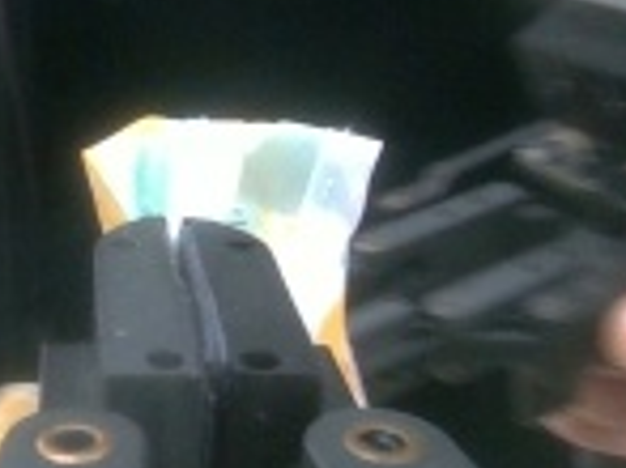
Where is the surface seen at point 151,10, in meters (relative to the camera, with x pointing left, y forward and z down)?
(0.247, 1.405, -0.343)

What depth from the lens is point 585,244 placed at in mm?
247

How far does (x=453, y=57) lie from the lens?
1.25 m

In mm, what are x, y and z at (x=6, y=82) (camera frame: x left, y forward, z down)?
(488, 1424, -245)

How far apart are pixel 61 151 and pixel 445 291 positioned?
54.48 inches

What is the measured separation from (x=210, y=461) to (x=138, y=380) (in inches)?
0.40

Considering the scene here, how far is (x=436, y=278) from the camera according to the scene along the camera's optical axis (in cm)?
26.4

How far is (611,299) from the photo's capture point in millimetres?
237

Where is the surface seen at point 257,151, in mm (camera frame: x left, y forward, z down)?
(9, 148, -13)

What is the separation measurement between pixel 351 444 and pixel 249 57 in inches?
52.05

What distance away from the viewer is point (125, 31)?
1.43 meters

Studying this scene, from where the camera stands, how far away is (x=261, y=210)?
142 millimetres

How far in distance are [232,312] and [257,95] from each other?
1.31 meters

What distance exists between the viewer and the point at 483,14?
1219 mm

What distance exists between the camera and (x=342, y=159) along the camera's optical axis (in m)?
0.15

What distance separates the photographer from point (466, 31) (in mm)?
1235
